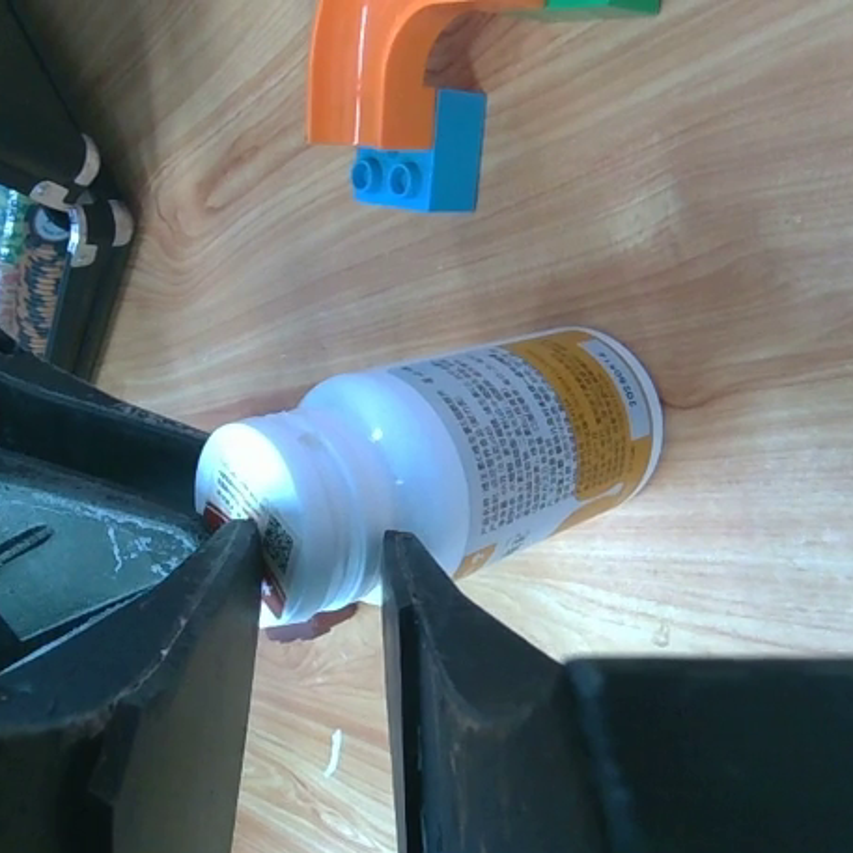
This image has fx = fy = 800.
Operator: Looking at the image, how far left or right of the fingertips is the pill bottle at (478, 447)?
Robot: right: 3.1 centimeters
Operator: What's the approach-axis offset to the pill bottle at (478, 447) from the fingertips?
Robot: about 1.9 centimeters
